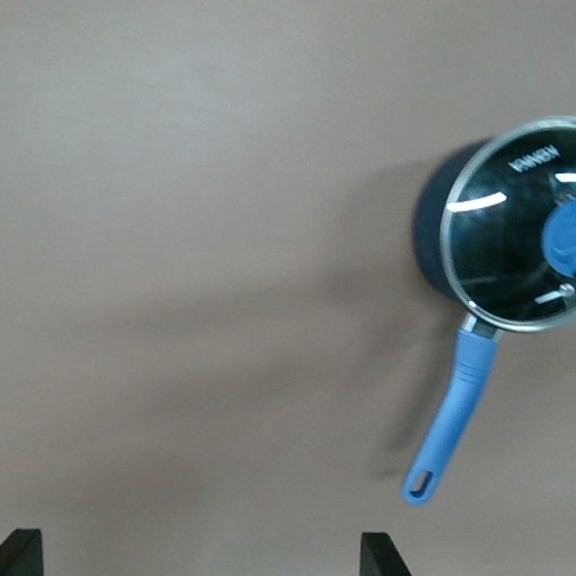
alignment move for the lid? -> Right by 25.5 cm and up by 12.7 cm
How far off is the lid from whoever took this picture? -> 42.8 cm
